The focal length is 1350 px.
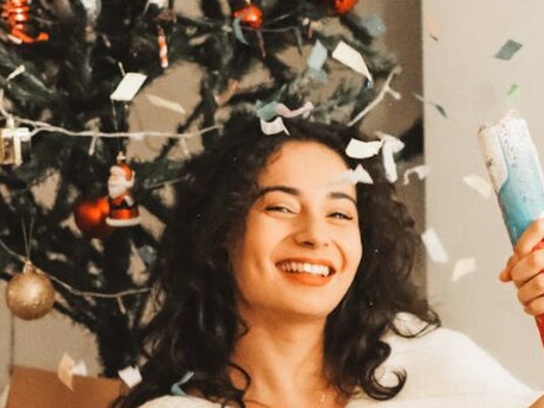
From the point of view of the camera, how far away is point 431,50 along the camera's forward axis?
6.93ft

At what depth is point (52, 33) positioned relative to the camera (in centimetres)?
190

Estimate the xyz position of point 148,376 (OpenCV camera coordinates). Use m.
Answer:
(-0.15, 0.21, 1.66)

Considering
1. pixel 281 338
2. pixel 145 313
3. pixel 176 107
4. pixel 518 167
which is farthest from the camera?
pixel 145 313

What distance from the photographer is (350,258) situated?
5.12 feet

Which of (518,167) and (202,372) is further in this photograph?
(202,372)

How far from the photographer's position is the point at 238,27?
1.86m

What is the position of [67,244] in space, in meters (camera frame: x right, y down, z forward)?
(-0.31, 0.06, 2.01)

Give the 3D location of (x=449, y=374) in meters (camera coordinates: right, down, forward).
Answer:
(0.21, 0.20, 1.58)

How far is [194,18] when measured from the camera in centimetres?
192

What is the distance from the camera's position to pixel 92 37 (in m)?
1.91

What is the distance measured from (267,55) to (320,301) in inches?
22.0

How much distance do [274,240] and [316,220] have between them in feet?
0.17

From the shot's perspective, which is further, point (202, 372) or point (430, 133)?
point (430, 133)

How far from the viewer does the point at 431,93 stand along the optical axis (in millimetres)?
2120

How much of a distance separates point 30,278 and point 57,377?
20cm

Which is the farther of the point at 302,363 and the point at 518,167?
the point at 302,363

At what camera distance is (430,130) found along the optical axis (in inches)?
83.9

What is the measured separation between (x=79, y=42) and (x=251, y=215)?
0.45m

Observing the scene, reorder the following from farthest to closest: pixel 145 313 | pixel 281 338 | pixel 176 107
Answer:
pixel 145 313, pixel 176 107, pixel 281 338

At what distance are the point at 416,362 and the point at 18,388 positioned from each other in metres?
0.69

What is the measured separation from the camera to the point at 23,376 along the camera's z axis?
2.03m

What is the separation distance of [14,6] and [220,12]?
30 cm
